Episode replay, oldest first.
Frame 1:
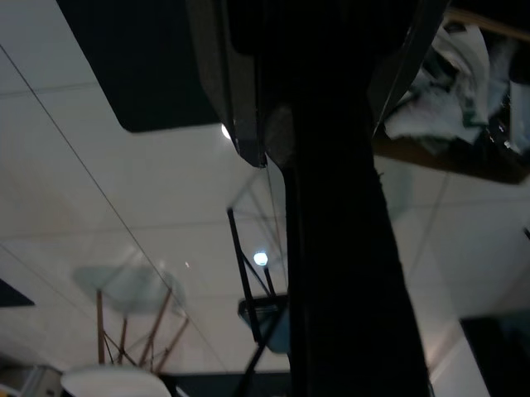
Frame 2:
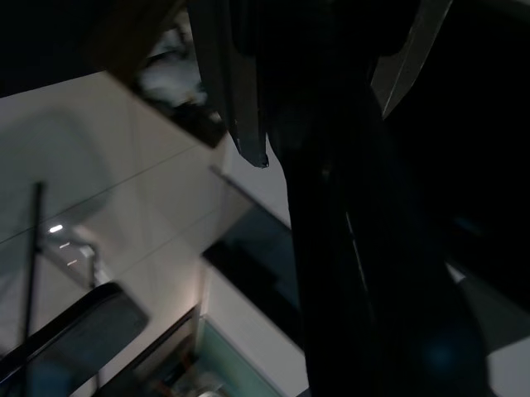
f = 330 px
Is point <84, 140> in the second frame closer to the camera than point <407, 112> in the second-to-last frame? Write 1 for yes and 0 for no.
0
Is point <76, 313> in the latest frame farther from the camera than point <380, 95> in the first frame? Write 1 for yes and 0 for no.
1
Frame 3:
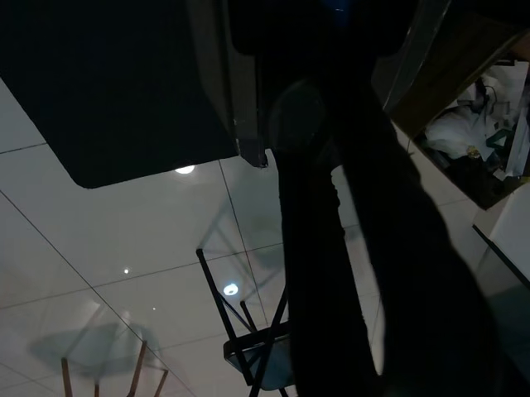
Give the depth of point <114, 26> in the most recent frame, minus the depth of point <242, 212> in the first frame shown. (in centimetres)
-72.3cm
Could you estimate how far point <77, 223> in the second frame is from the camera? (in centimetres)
~93.9cm
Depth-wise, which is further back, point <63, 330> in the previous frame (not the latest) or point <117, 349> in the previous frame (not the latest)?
point <117, 349> in the previous frame (not the latest)
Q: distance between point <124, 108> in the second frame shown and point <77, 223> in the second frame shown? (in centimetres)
~36.8cm
